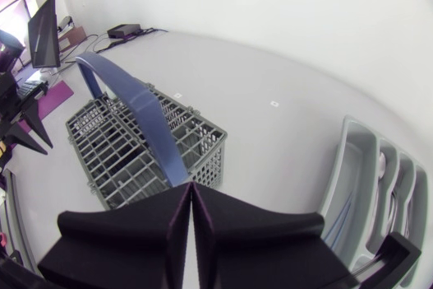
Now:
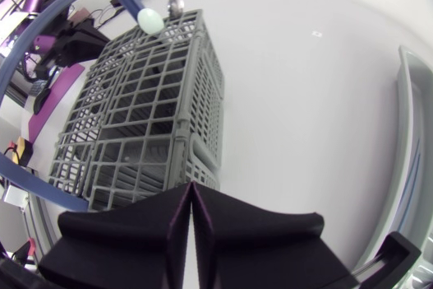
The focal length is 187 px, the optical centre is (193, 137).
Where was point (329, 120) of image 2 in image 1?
[265, 176]
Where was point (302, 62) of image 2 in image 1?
[255, 128]
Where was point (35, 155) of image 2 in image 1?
[14, 159]
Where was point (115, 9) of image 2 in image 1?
[110, 40]
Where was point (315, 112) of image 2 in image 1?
[255, 169]
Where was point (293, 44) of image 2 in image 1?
[251, 112]
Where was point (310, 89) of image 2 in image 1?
[255, 150]
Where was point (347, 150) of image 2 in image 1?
[278, 198]
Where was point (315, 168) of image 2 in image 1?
hidden
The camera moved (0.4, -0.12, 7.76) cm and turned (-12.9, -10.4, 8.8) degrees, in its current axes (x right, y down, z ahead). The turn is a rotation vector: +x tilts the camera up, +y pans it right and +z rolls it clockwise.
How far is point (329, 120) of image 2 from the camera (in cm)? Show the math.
Match in image 1: (265, 176)
Lens distortion: too large to triangulate
Depth by eye ≈ 18.8 cm
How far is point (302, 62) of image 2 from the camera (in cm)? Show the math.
Match in image 1: (255, 128)
Lens distortion: too large to triangulate
Depth by eye ≈ 23.8 cm
